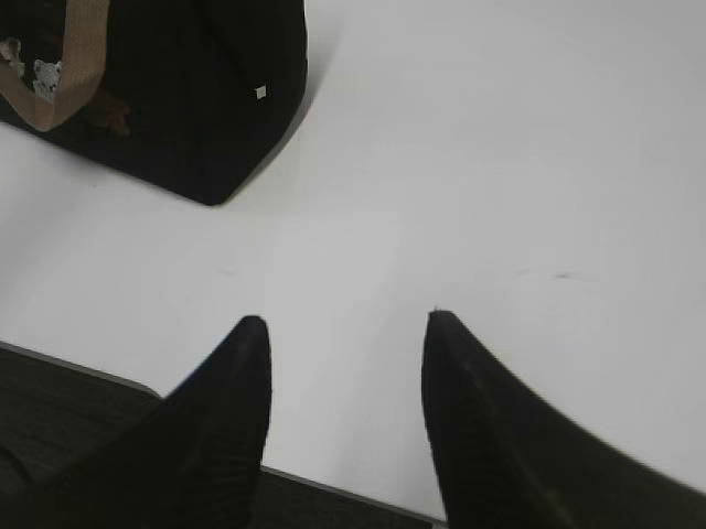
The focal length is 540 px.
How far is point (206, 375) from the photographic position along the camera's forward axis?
0.09 metres

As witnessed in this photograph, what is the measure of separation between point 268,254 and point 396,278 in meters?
0.09

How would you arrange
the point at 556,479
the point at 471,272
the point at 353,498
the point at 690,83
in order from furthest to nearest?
the point at 690,83 → the point at 471,272 → the point at 353,498 → the point at 556,479

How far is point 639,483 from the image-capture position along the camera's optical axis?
63mm

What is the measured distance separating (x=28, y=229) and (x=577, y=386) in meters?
0.38

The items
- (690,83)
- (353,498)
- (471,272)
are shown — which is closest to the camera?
(353,498)

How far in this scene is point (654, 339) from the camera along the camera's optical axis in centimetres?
35.8

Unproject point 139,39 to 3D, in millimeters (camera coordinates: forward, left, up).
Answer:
(324, 128, 122)

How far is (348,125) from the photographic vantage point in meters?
0.45

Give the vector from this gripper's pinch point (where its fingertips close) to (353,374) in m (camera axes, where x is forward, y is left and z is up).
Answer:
(0.218, 0.000, -0.056)

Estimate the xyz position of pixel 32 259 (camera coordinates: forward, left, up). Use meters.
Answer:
(0.372, 0.220, -0.010)

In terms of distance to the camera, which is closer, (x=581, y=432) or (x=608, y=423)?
(x=581, y=432)

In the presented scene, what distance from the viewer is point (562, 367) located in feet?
1.14

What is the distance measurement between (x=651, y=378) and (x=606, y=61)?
0.29 metres

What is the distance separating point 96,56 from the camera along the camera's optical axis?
323 millimetres

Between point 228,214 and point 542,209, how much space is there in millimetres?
234

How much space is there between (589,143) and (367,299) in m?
0.23

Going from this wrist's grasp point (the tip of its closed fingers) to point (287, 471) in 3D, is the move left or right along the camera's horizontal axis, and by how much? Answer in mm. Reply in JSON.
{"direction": "left", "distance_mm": 37}

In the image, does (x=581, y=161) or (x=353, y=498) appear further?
(x=581, y=161)

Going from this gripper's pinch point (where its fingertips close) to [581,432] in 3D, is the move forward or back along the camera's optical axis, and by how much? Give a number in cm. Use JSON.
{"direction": "back", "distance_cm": 4.5}

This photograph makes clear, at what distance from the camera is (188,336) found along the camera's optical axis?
0.35 m

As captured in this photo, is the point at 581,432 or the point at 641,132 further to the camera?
the point at 641,132

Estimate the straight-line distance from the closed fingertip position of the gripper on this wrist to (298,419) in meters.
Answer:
0.22

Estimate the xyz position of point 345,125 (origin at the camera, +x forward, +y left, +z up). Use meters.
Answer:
(0.446, 0.008, 0.099)

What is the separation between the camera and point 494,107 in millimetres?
461

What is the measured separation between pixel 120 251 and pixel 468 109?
296 millimetres

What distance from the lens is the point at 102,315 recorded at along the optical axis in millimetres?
353
